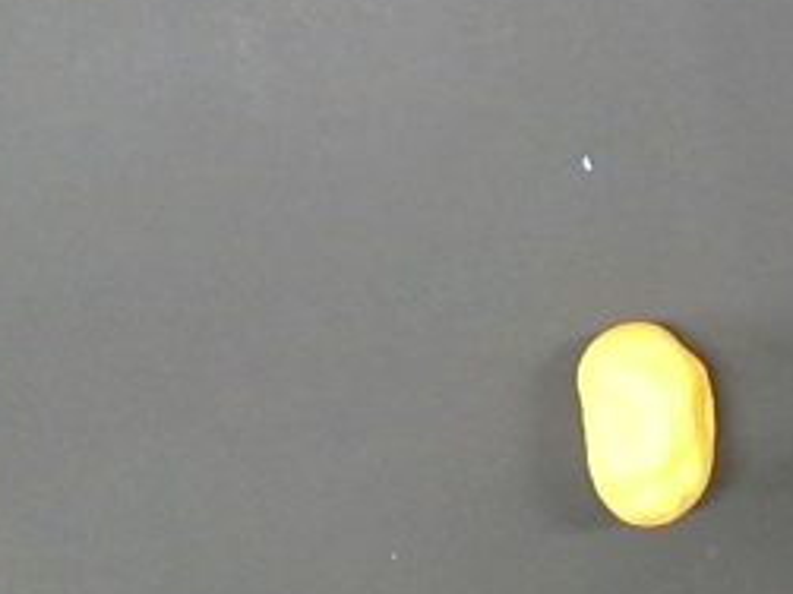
width of the potato?
Answer: Maybe 6.4 cm.
Check the length of the potato.
Answer: Estimated 9.5 cm.
From this vantage point, how far off is the potato?
Answer: I'd estimate 55.0 cm.
